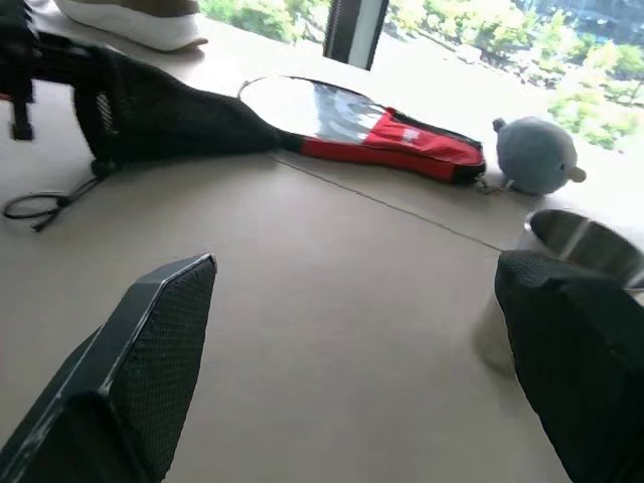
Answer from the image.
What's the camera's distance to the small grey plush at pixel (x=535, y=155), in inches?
I'd estimate 14.8 inches.

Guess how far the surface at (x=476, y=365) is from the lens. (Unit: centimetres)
Approximately 22.2 centimetres.

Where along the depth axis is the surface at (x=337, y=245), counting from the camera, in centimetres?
It's roughly 28.1 centimetres from the lens.

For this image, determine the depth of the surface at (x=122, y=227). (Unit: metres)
It's 0.248 metres away.

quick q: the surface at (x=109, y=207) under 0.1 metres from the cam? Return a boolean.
false

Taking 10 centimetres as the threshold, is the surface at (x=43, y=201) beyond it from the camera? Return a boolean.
true

